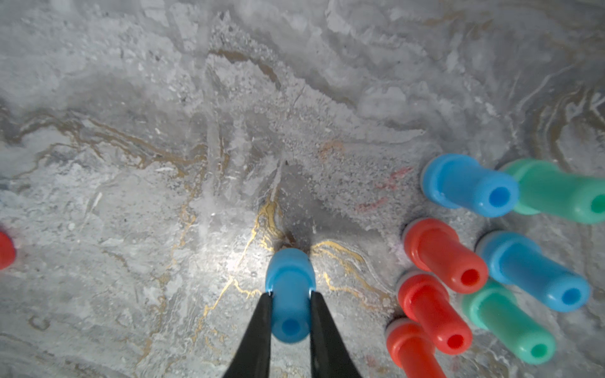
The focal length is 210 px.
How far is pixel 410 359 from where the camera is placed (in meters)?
0.117

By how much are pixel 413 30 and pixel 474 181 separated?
7.3 cm

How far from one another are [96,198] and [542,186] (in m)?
0.230

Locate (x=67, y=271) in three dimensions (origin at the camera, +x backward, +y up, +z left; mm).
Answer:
(-137, -53, 146)

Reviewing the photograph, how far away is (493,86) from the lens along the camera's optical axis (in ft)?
0.349

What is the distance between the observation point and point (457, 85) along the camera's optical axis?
107 mm

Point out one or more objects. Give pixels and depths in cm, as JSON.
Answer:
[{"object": "blue stamp", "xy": [290, 277], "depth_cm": 9.6}]

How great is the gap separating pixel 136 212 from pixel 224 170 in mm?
60

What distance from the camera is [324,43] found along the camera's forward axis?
0.106m

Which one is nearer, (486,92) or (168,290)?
(486,92)

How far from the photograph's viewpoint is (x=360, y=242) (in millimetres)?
126

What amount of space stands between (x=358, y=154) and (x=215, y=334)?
5.63 inches

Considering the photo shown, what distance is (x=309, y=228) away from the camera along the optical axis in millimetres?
125

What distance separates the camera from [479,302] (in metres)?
0.118

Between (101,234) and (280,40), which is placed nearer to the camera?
(280,40)

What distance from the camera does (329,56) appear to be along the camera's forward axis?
0.107 m

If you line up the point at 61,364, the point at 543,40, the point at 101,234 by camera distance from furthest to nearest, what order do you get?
the point at 61,364 > the point at 101,234 > the point at 543,40

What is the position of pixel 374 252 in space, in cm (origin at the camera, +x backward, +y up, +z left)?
(-12.7, -3.8, -4.8)
